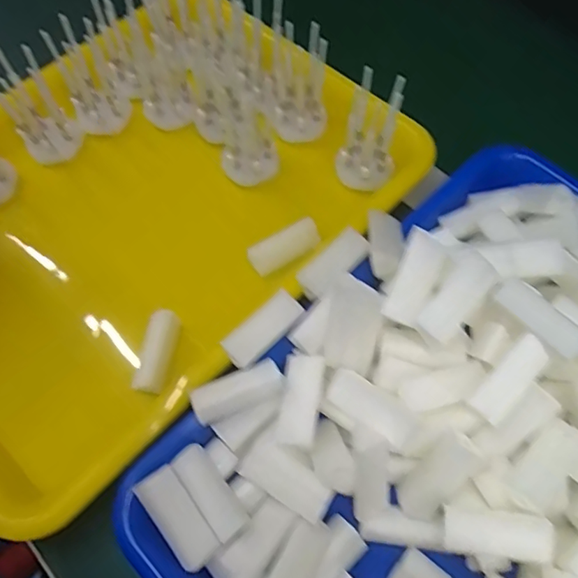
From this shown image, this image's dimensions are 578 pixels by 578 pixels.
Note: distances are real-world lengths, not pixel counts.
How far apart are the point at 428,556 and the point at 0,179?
0.345m

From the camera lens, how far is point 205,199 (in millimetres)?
415

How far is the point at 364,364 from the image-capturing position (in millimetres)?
284

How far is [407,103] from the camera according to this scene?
20.04 inches

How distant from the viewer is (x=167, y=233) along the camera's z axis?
0.414 metres

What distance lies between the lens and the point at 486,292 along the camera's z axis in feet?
0.854

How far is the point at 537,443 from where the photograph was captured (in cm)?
25.5

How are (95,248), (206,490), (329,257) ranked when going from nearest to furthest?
(206,490) → (329,257) → (95,248)

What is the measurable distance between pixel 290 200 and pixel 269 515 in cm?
24.7

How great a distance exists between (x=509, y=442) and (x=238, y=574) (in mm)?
144

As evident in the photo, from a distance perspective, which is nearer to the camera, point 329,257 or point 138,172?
point 329,257

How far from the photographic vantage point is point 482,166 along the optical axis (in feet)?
1.110

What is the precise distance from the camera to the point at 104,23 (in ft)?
1.169

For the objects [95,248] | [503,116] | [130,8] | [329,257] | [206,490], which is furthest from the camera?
[503,116]

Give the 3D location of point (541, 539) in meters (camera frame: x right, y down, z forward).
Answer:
(0.111, 0.110, 0.233)

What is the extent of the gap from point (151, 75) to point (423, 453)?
0.300 meters

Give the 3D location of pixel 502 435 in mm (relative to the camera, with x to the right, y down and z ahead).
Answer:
(105, 72, 260)

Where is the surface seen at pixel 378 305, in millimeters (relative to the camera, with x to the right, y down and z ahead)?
(46, 8, 270)

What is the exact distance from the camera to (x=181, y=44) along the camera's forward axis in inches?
15.19

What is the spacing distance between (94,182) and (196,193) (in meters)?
0.074

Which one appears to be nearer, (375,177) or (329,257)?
(329,257)

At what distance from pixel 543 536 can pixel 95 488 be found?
0.209 metres

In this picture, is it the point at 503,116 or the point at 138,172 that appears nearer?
the point at 138,172
